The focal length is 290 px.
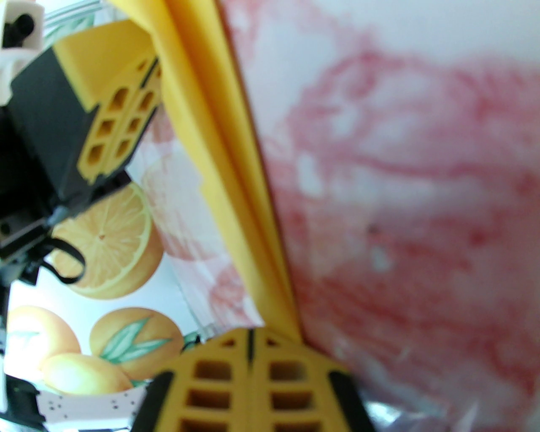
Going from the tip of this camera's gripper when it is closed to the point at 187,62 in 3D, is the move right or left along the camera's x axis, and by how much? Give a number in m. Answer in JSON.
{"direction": "left", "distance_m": 0.019}

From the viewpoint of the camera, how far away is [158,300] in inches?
25.52

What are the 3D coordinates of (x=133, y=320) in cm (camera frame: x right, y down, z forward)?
(-30.9, 29.5, 62.4)

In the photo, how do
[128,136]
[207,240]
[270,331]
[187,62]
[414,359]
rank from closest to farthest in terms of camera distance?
[414,359], [187,62], [270,331], [128,136], [207,240]

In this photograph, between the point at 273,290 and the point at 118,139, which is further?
the point at 118,139

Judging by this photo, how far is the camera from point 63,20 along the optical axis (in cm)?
39.7

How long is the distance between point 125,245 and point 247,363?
1.980 ft

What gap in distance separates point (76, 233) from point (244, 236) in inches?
24.14

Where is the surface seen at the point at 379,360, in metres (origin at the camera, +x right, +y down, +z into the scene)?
(0.026, 0.033, 0.048)

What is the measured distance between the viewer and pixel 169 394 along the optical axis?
0.05m

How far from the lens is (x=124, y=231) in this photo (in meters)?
0.59

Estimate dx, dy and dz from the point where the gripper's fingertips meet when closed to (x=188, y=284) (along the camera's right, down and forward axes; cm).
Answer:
(-9.0, 5.6, 26.8)

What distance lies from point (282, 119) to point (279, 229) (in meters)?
0.03

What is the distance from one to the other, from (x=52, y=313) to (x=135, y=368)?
283mm

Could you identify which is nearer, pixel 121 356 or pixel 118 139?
pixel 118 139

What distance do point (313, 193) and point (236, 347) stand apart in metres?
0.05

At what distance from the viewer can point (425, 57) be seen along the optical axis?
0.02m

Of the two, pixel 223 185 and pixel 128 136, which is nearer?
pixel 223 185

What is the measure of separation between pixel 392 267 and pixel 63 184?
9.8 cm

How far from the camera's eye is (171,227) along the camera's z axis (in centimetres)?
27.4

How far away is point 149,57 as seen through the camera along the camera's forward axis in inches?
3.26

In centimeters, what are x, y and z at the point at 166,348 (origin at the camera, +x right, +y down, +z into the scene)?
(-24.4, 39.5, 67.6)

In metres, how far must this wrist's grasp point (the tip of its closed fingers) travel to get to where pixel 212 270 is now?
0.08

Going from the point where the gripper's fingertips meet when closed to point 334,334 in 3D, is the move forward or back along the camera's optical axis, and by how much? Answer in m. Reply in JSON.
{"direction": "back", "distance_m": 0.028}

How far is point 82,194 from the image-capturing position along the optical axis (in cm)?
9.6

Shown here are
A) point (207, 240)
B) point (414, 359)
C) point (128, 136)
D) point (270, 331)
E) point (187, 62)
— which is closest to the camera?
point (414, 359)

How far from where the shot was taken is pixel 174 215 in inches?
8.76
